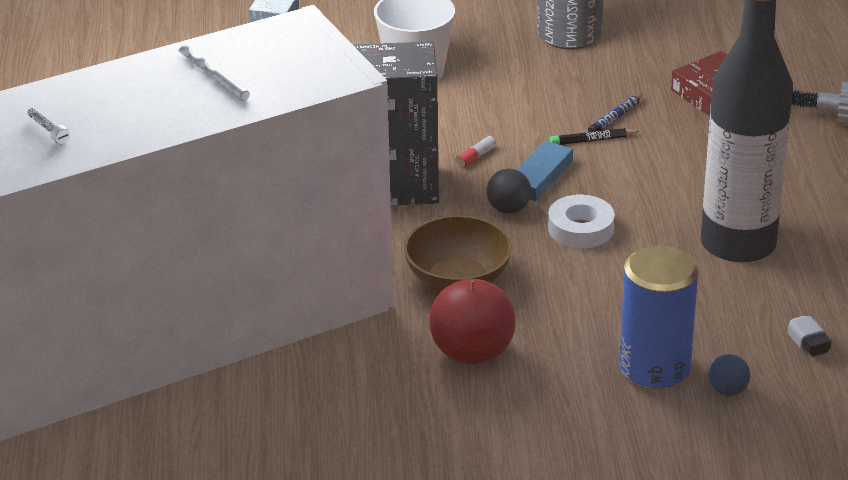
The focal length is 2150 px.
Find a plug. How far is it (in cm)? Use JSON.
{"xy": [809, 335], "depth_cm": 200.7}
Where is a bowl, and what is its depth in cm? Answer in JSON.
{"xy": [457, 250], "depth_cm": 213.6}
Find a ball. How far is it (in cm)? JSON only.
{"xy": [508, 190], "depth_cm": 216.9}
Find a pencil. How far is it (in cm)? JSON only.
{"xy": [591, 136], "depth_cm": 229.8}
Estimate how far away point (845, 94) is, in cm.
229.0
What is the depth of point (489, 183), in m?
2.184
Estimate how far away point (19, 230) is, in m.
1.817
